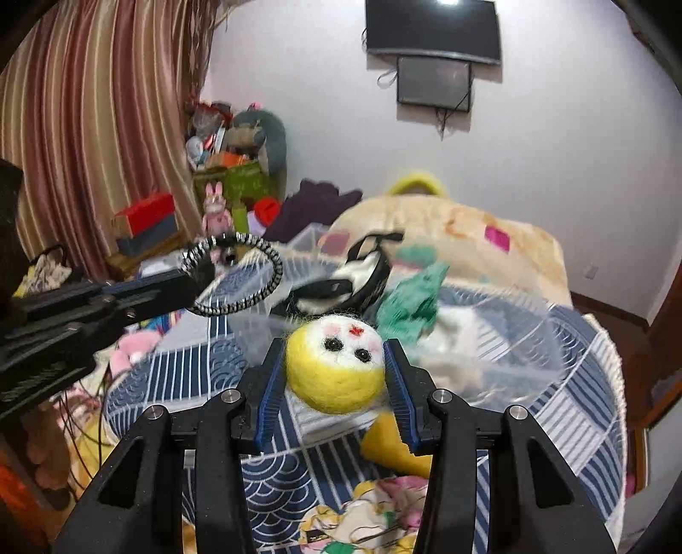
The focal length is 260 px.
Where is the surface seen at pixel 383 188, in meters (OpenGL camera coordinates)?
(0.301, 0.577, -1.513)

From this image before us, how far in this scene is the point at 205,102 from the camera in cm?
144.4

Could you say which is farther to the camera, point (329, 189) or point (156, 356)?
point (329, 189)

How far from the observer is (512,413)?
6.2cm

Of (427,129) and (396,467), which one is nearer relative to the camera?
(396,467)

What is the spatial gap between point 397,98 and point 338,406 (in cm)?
148.2

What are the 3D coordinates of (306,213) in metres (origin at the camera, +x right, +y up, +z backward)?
(-0.081, 0.209, -0.770)

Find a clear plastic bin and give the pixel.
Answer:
(533, 337)

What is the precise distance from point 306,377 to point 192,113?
2170 mm

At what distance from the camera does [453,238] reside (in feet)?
2.014

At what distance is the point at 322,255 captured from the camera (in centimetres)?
32.4

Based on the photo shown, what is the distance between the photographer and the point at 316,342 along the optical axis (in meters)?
0.107

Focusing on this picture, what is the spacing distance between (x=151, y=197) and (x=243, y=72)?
1.261m

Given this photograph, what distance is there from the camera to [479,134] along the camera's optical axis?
1078 millimetres

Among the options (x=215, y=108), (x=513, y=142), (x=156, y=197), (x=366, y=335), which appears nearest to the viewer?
(x=366, y=335)

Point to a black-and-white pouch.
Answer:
[358,273]

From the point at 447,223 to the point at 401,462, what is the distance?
2.150ft

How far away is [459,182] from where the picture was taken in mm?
1284

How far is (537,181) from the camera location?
3.428 feet
